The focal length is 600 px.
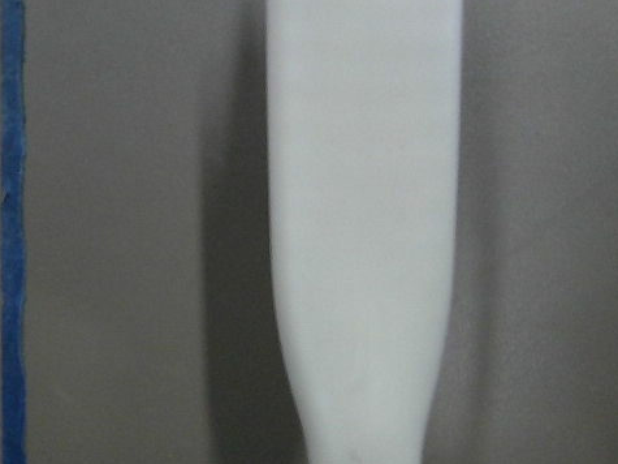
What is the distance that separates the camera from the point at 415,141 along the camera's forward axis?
12.8 centimetres

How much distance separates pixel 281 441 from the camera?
9.34 inches

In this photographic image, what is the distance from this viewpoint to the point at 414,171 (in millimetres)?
129

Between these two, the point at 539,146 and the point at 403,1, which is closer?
the point at 403,1

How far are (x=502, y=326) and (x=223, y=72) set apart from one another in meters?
0.14

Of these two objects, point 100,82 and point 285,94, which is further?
point 100,82

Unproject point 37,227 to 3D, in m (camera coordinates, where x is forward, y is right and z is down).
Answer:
(0.231, -0.105, -0.002)

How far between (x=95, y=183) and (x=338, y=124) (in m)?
0.14

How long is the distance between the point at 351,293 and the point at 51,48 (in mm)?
164

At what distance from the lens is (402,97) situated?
0.415ft

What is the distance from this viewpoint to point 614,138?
223mm

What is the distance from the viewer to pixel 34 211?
0.23 metres

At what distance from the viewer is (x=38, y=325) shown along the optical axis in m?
0.23

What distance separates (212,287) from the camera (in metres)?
0.23

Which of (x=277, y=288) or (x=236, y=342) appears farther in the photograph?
(x=236, y=342)

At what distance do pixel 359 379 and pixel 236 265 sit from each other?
109 millimetres

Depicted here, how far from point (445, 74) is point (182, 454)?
18.1cm

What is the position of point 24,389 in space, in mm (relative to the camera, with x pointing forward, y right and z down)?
(238, -112, 61)

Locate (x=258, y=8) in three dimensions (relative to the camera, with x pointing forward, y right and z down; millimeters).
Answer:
(220, -19, -83)

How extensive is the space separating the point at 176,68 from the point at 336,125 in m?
0.12

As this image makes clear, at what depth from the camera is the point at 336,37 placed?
12.4 cm
